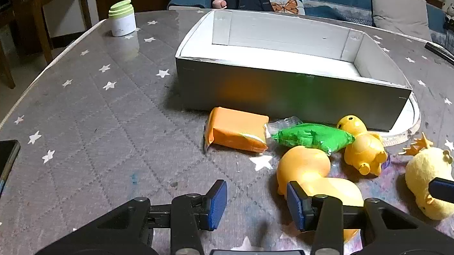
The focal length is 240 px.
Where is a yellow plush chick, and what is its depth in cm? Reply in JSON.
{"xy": [426, 175], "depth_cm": 18.8}
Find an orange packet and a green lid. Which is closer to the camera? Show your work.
Orange packet: pixel (236, 129), depth ≈ 23.6 cm
Green lid: pixel (122, 9), depth ≈ 42.3 cm
Compare the depths: 23.6 < 42.3
Closer to the camera: orange packet
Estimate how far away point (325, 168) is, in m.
0.20
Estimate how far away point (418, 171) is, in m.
0.20
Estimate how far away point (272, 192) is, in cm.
21.4
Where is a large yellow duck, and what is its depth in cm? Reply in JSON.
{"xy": [307, 171], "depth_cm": 18.6}
